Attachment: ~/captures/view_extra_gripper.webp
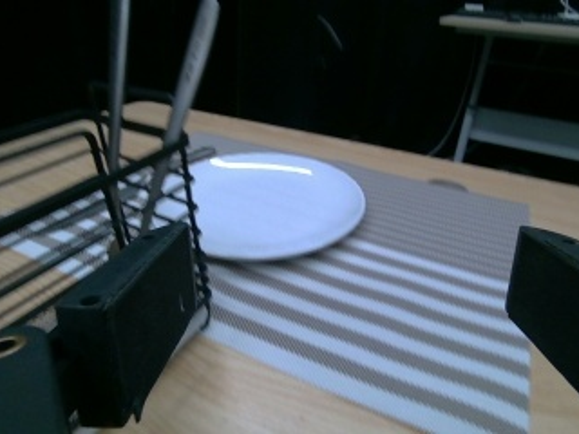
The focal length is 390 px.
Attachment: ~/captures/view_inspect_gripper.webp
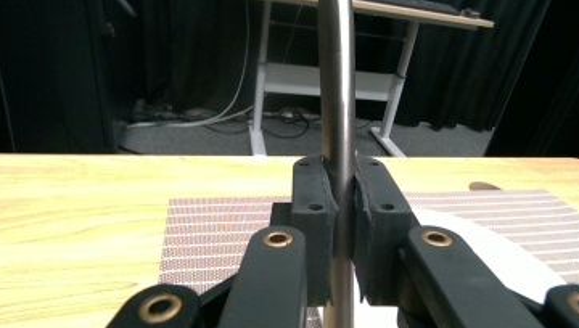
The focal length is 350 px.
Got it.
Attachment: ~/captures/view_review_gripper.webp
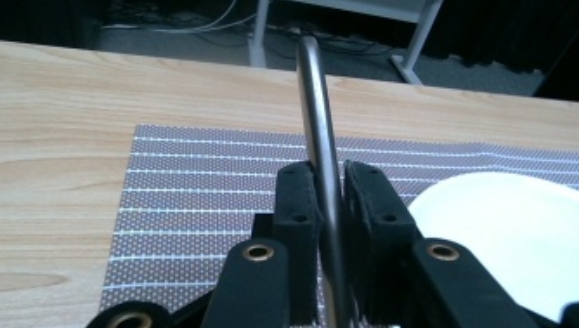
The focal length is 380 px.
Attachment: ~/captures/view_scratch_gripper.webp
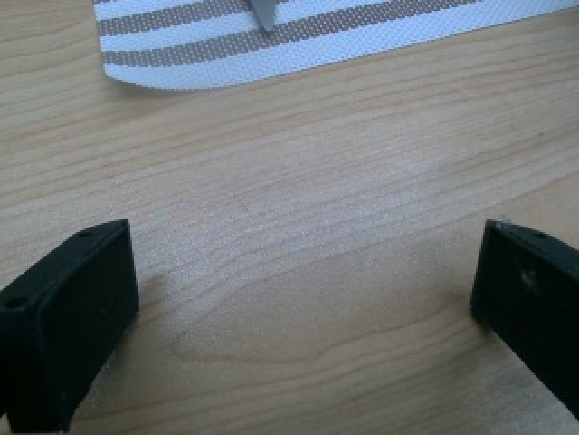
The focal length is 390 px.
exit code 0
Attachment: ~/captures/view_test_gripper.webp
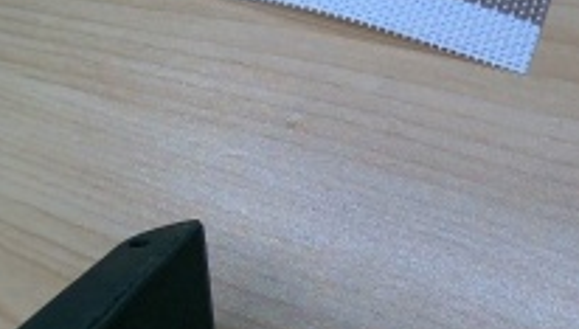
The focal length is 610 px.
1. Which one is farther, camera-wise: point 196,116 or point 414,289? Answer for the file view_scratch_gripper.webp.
point 196,116
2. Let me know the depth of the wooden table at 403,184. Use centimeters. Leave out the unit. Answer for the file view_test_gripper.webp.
11.5
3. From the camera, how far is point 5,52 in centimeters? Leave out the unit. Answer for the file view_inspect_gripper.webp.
97.3
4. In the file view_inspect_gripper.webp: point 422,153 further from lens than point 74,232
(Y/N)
Y.
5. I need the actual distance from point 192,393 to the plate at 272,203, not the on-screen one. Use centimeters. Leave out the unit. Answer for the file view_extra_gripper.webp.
20.7
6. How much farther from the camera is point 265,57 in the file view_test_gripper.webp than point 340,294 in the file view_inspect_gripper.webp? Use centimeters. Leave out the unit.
4.5
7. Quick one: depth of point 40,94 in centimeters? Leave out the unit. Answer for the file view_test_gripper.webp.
14.1
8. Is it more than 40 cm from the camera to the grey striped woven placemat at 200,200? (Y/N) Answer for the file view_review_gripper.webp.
N.
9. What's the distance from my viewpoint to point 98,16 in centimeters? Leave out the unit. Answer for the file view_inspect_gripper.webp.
112.4
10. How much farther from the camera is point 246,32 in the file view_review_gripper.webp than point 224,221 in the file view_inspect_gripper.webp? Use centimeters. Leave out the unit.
143.7
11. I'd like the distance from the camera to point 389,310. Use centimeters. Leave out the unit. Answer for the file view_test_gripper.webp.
10.2
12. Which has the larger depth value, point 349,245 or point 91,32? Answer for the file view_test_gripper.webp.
point 91,32
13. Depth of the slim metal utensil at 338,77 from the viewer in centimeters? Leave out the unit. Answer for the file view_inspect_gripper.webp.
9.2
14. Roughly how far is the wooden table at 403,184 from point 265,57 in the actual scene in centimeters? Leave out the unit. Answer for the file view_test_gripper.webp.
4.4
